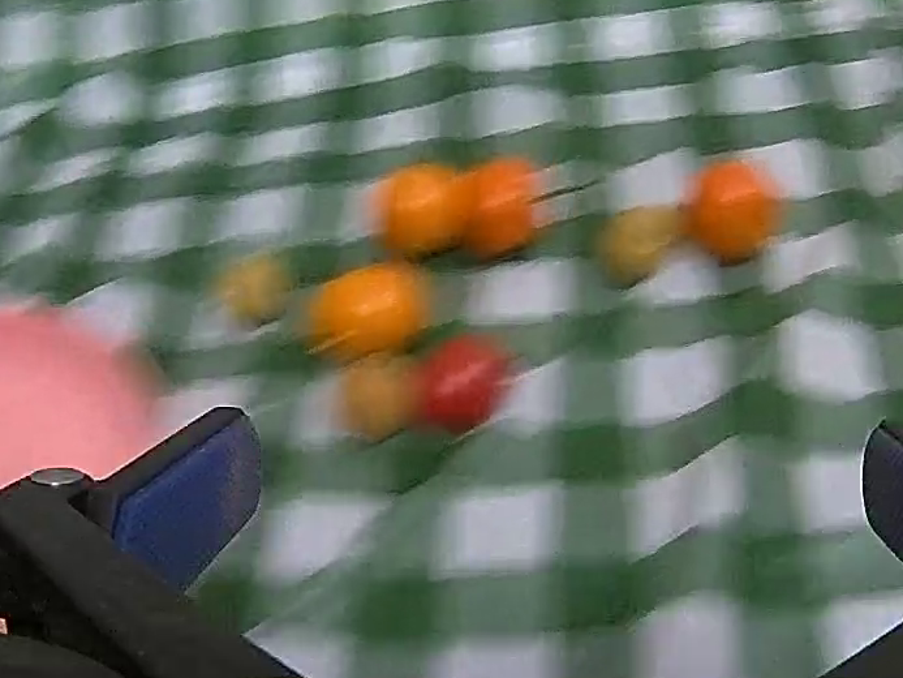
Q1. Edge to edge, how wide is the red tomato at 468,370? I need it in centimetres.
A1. Probably around 3.0 centimetres.

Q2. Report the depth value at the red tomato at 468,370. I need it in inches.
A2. About 12.7 inches from the camera.

